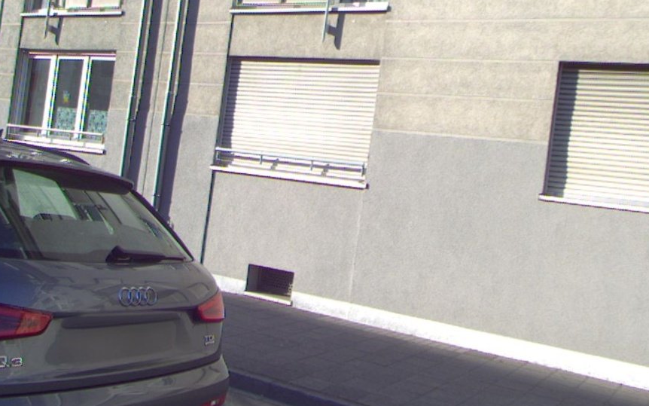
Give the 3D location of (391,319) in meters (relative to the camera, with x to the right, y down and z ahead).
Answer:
(0.76, 1.27, 8.42)

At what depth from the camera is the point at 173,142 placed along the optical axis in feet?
33.7

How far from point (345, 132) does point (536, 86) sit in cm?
235

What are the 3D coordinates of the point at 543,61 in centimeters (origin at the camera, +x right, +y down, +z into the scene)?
(228, -141, 774)

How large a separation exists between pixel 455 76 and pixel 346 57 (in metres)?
1.42

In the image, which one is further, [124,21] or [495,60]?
[124,21]

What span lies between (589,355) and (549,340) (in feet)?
1.30

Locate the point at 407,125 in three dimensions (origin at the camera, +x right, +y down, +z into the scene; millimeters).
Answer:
(946, -858, 8498)

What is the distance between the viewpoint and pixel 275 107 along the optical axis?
31.4 ft

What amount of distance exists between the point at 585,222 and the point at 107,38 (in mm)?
7393

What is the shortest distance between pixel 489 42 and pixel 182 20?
14.4 feet

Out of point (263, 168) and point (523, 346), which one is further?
point (263, 168)

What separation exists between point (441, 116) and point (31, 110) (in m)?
7.61

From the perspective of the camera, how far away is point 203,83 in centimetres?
1008

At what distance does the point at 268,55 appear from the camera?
9568 mm

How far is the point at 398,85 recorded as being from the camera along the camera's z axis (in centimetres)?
858

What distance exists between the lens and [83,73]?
37.6ft

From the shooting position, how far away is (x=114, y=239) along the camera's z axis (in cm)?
319

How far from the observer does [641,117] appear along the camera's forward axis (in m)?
7.33

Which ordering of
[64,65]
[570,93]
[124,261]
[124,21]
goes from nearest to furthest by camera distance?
[124,261], [570,93], [124,21], [64,65]

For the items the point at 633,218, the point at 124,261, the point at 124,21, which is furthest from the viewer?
the point at 124,21

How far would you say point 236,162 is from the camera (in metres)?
9.80

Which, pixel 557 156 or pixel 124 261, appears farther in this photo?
pixel 557 156
